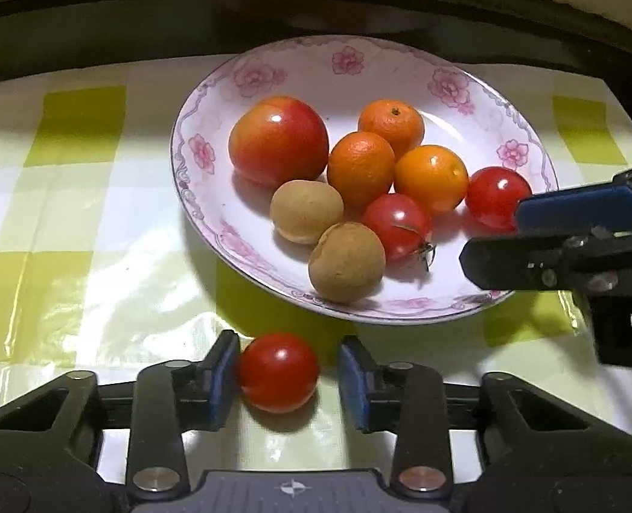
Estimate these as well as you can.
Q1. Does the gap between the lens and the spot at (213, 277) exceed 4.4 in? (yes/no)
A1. yes

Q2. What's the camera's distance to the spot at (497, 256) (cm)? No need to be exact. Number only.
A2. 14

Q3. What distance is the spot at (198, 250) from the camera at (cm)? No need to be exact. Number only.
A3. 19

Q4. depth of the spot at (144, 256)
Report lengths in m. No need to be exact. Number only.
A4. 0.19

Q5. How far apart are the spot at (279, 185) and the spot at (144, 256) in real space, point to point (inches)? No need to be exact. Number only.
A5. 3

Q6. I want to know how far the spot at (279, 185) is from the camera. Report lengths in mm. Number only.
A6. 193

